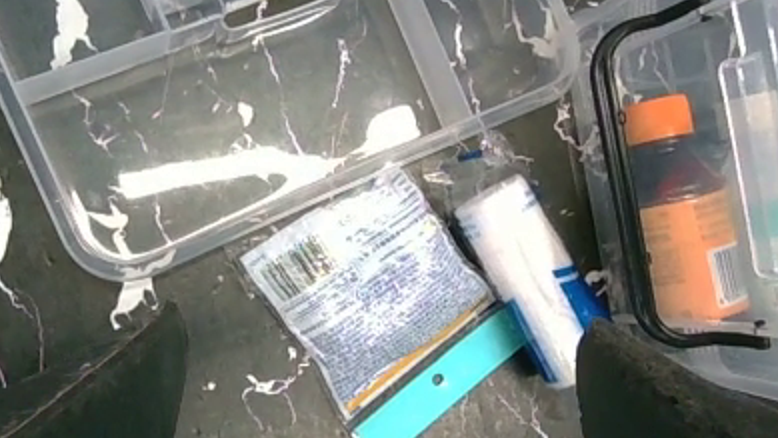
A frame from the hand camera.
the orange cap near 661,119 left-right relation to gripper - right
the orange cap near 661,119 ahead of fingertips along the gripper's pointing direction - 15cm
